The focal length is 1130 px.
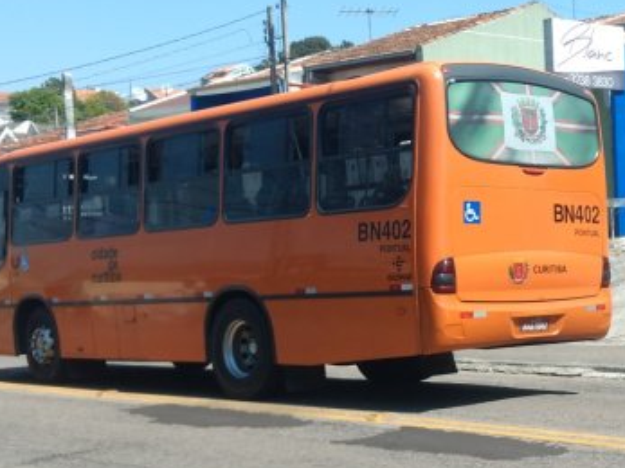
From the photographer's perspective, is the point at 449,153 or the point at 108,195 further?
the point at 108,195

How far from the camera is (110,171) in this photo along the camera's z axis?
13.9 meters

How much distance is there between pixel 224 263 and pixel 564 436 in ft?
15.0

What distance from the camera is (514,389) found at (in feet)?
40.4

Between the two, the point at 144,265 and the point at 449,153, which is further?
the point at 144,265

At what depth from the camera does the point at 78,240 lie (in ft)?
47.2

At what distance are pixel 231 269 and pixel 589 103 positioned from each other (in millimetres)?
4167

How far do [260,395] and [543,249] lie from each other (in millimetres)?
3359

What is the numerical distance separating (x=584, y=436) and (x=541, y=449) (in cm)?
59

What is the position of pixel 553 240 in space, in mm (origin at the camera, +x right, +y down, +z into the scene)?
(2372, 62, 11094)

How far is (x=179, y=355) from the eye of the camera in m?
12.8

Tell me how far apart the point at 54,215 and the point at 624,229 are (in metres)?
13.8

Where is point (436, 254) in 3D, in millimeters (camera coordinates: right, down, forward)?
(1109, 185, 10072)

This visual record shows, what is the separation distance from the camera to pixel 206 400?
12222 mm

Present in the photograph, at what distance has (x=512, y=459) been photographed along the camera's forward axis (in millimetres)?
8058

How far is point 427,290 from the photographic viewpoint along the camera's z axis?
1003 centimetres

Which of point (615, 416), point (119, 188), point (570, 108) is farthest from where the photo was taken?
point (119, 188)

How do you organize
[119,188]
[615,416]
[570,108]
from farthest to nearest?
[119,188] > [570,108] > [615,416]

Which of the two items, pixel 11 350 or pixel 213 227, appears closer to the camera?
pixel 213 227

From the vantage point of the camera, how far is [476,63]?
1083 centimetres

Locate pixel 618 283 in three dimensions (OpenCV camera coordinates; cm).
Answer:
(542, 88, 1996)

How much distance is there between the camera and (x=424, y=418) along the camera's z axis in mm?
10145

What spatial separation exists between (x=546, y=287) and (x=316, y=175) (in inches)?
98.6
